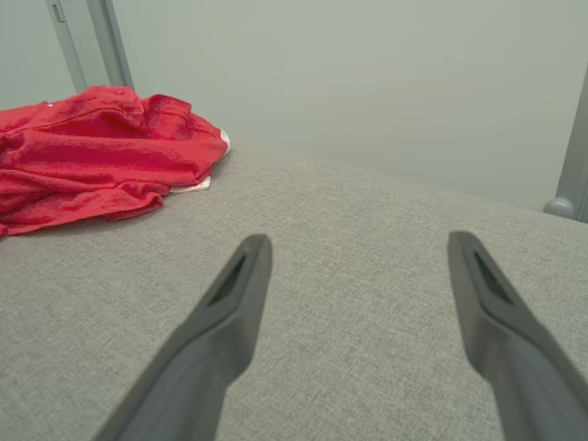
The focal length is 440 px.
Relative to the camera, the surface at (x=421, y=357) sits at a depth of 20.9 cm.
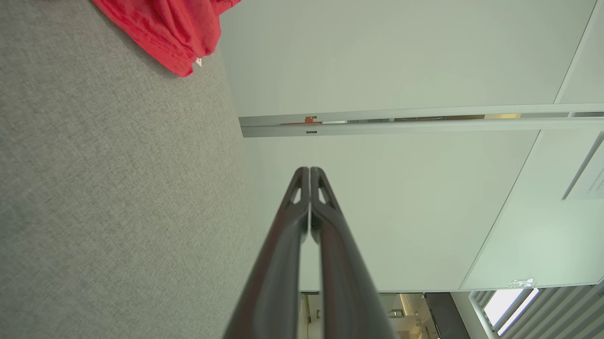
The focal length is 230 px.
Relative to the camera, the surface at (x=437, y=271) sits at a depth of 112.6 cm.
